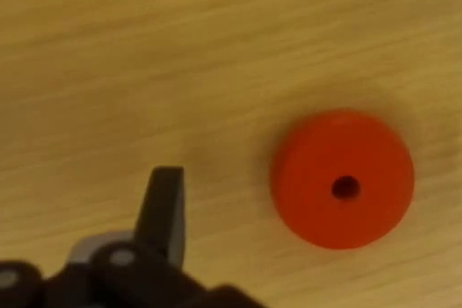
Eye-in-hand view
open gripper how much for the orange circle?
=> 36 millimeters.
